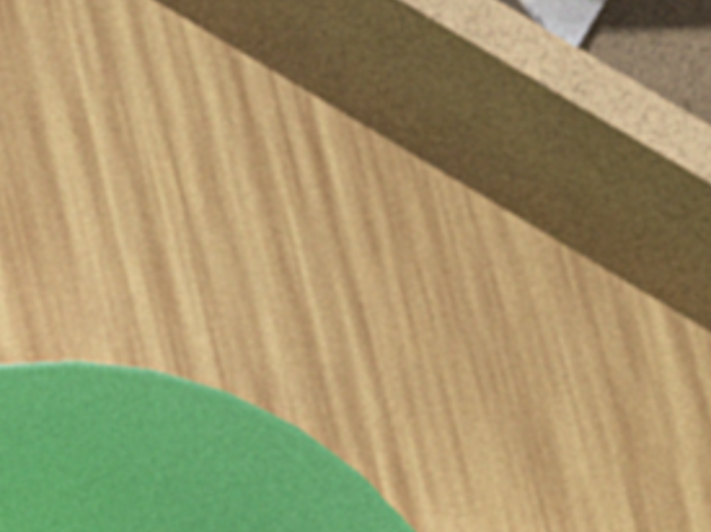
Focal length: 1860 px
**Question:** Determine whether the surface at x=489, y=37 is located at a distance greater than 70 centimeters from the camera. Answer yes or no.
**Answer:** No.

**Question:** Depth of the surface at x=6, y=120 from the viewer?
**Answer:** About 52.1 centimeters from the camera.

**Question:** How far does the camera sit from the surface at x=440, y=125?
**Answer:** 49.2 centimeters from the camera.

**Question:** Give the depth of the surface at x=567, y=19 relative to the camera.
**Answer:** Around 50.9 centimeters.

